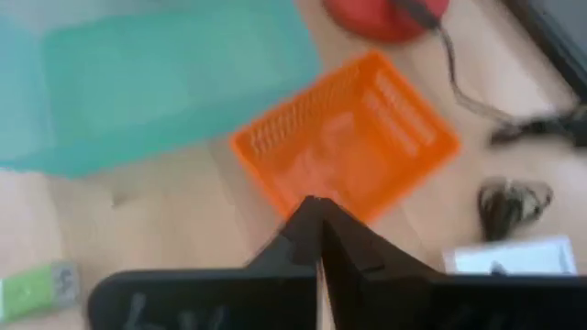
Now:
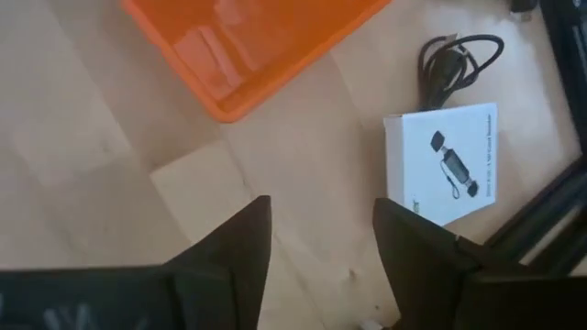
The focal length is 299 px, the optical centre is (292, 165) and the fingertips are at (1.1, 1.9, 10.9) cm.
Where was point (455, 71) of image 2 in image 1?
[513, 211]
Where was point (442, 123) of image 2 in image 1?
[501, 256]
